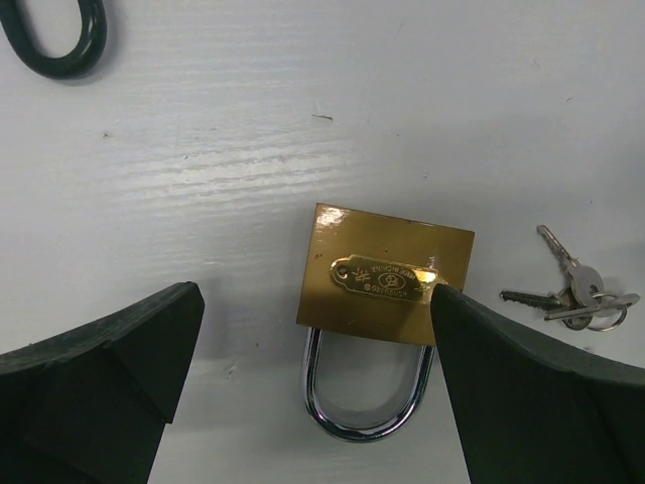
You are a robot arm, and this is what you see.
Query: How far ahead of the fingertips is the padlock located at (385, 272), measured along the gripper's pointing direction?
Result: The padlock located at (385, 272) is 1.0 cm ahead.
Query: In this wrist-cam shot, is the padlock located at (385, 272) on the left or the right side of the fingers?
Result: Hmm, right.
